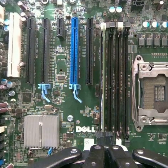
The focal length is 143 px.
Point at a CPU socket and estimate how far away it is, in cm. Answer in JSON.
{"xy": [161, 93], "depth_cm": 19.4}
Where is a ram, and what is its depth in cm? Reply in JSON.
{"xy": [103, 77], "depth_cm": 19.6}
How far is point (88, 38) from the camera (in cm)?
19.5
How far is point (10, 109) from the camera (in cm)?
19.8
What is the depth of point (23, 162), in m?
0.20
